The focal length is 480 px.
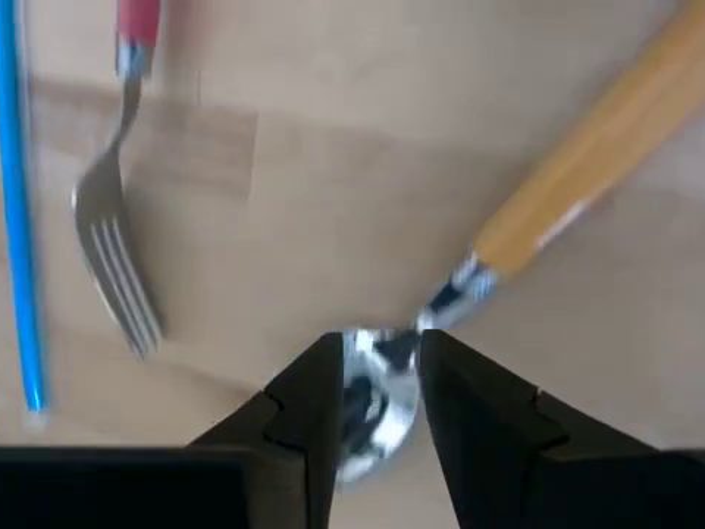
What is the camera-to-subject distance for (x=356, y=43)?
5.08 inches

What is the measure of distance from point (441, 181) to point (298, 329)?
0.07 meters

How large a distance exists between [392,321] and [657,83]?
0.09m

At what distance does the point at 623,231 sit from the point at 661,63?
0.130 ft

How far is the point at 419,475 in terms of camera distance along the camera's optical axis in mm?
161

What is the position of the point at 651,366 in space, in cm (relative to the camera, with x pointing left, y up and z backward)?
(-8.1, -2.8, -13.1)

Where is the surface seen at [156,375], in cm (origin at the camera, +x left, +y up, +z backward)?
(7.7, -4.3, -18.2)

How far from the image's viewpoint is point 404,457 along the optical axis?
16.1cm

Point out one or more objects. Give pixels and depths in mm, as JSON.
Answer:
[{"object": "blue stick", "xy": [13, 206], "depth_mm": 174}, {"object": "fork", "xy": [115, 279], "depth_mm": 163}, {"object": "orange handle", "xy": [611, 140], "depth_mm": 115}]

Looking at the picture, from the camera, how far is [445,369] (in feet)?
0.28

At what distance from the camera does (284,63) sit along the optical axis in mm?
136

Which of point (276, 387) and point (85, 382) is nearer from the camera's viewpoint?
point (276, 387)

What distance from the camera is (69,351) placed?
7.53 inches

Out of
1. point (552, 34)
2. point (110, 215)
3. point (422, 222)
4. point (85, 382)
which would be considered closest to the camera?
point (552, 34)

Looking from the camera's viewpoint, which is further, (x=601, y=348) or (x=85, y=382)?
(x=85, y=382)

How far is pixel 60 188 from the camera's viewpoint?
169 mm

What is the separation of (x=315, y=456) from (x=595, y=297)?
9.9 cm

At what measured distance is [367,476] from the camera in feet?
0.55
